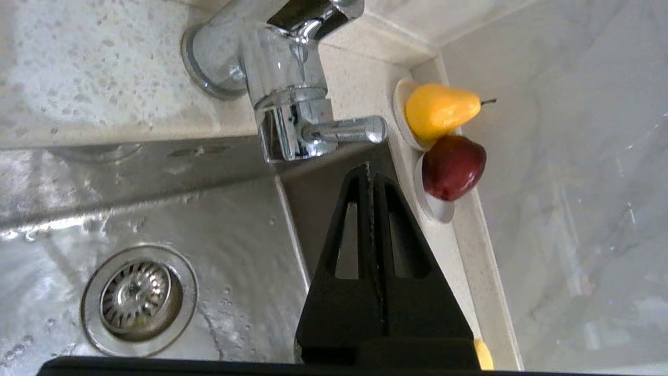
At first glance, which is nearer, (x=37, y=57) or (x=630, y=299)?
(x=37, y=57)

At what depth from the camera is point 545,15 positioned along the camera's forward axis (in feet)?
1.447

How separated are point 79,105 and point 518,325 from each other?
1.919ft

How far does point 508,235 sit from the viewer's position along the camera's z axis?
19.72 inches

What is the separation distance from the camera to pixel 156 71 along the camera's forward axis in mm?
211

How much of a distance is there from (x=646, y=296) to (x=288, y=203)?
1.644 feet

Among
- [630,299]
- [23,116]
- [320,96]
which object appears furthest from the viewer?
[630,299]

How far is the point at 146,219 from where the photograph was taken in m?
0.419

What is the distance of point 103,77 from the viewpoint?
0.186 meters

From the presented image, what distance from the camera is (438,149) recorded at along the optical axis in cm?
45.4

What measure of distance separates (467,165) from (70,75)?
0.401 metres

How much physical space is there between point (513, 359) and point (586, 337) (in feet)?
0.339

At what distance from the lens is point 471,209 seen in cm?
51.0

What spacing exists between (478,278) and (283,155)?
42.5 centimetres

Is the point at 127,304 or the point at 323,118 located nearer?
the point at 323,118

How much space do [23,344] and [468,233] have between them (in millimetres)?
539

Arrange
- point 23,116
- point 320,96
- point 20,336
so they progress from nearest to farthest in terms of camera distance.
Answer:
point 23,116
point 320,96
point 20,336

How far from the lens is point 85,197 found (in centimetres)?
32.3

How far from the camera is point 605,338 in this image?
45.0 centimetres

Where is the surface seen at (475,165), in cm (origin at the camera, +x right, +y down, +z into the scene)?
(18.0, -3.5, 43.3)

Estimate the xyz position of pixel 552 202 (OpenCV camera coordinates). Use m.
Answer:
(0.299, 0.013, 0.464)

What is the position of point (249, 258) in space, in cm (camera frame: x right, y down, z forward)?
(-12.6, 9.7, 50.5)

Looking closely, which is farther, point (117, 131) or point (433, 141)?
point (433, 141)
